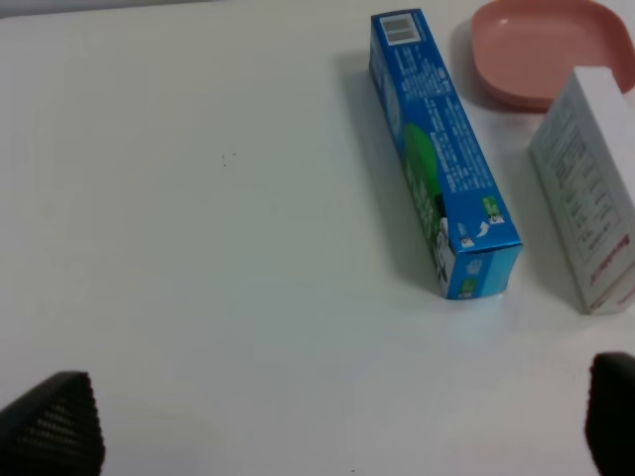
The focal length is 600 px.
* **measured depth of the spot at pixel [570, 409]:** 13.9 inches
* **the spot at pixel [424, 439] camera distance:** 13.6 inches
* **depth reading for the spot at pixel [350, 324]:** 15.2 inches
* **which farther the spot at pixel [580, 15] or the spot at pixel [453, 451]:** the spot at pixel [580, 15]
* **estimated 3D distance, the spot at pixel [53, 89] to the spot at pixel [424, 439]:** 16.5 inches
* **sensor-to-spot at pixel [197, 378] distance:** 14.5 inches
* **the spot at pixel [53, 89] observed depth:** 20.6 inches
